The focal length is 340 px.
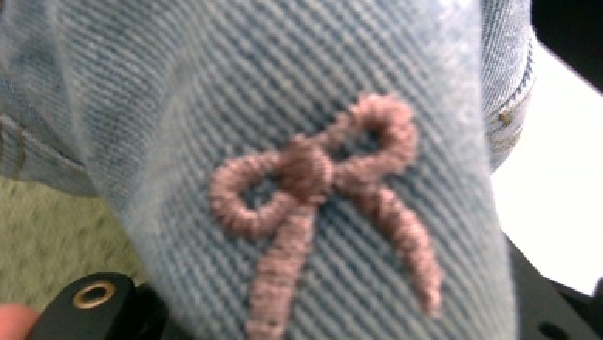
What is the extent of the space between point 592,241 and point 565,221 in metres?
0.030

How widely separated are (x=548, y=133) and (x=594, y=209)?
95mm

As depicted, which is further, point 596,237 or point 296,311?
point 596,237

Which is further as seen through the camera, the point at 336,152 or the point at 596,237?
the point at 596,237

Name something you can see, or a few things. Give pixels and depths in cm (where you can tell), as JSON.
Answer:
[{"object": "denim", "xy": [198, 79]}, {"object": "pink embroidered bow", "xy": [317, 184], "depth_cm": 4.8}]

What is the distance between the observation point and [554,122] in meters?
0.407

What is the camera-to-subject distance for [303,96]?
5.0 centimetres

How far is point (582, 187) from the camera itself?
1.195 ft

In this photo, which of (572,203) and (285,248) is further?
(572,203)

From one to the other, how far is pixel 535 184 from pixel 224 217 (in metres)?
0.398

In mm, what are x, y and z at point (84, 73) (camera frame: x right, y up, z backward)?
(-42, 19, -64)

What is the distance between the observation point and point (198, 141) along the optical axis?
0.052 m

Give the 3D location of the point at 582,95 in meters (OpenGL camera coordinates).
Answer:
(0.372, 0.099, -0.451)

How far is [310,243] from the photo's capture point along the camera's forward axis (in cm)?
4.8

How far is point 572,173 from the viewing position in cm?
37.2

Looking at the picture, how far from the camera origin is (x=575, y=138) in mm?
401

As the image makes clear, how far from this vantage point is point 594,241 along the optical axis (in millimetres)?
333

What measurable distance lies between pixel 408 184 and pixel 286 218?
0.019 metres
